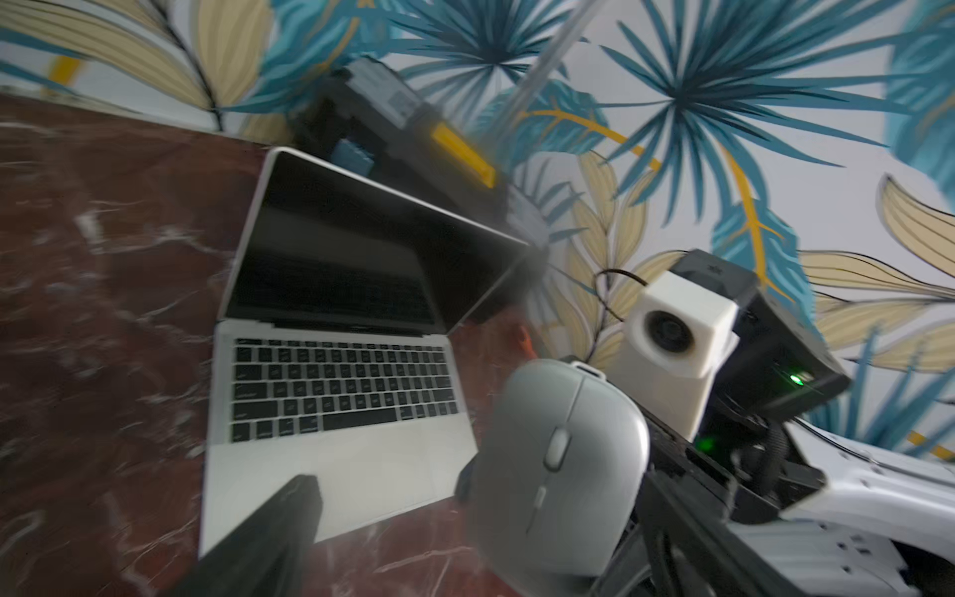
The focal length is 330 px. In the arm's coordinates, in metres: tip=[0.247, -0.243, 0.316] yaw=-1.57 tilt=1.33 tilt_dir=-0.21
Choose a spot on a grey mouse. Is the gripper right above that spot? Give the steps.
Grey mouse: pixel (565, 444)
Where the gripper would land: (227, 590)
Offset right in the picture: about 0.033 m
Offset up in the picture: about 0.017 m
Picture right, in the arm's axes = (cos(yaw), sin(yaw)) = (cos(-1.57), sin(-1.57)) = (0.001, -1.000)
Picture up, in the arm's axes = (-sin(yaw), cos(yaw)) = (1.000, 0.001)
Move = offset right * picture right + offset up * picture up = 0.033 * (0.001, -1.000) + 0.017 * (1.000, 0.001) = (0.017, -0.033) m
Target = tip + move = (0.247, -0.243) + (0.017, -0.033) = (0.264, -0.276) m
Length of the move = sqrt(0.017^2 + (-0.033)^2) = 0.037 m
Lined up (within 0.02 m)? 0.037 >= 0.02, so no
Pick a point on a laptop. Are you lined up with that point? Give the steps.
Laptop: pixel (363, 270)
Where the gripper would land: (227, 590)
Offset right in the picture: about -0.007 m (as if seen from straight overhead; perspective puts the point's pixel right of the landing spot)
Offset up in the picture: about 0.250 m
Picture right, in the arm's axes = (cos(yaw), sin(yaw)) = (cos(-1.57), sin(-1.57)) = (0.001, -1.000)
Picture up, in the arm's axes = (-sin(yaw), cos(yaw)) = (1.000, 0.001)
Move = offset right * picture right + offset up * picture up = -0.007 * (0.001, -1.000) + 0.250 * (1.000, 0.001) = (0.250, 0.007) m
Target = tip + move = (0.247, -0.243) + (0.250, 0.007) = (0.497, -0.236) m
Length of the move = sqrt(0.250^2 + 0.007^2) = 0.250 m
Lined up (within 0.02 m)? 0.250 >= 0.02, so no
